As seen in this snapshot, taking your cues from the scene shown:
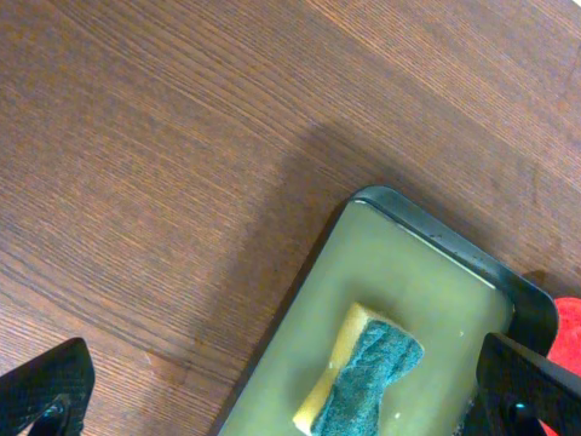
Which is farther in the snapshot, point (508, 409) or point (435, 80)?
point (435, 80)

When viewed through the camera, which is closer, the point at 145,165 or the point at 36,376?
the point at 36,376

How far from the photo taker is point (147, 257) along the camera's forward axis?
259 mm

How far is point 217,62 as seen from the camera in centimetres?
27.3

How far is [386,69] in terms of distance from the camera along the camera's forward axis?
303mm

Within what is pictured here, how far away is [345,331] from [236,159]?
145 millimetres

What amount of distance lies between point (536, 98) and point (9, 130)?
1.314 feet

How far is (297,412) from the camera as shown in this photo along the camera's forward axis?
0.277 meters

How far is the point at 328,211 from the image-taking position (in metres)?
0.290

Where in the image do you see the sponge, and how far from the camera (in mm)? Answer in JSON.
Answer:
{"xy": [366, 376], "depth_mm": 266}

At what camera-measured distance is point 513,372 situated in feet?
0.267

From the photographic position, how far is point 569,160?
343 mm

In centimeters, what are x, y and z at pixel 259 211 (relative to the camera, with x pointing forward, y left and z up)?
(27.7, 2.2, 0.5)

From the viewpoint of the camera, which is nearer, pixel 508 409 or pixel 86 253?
pixel 508 409

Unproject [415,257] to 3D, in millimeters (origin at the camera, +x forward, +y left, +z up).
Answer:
(300, -95, -30)

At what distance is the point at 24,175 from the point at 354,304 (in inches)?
9.26

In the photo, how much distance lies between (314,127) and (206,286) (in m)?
0.137

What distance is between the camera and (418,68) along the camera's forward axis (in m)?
0.309
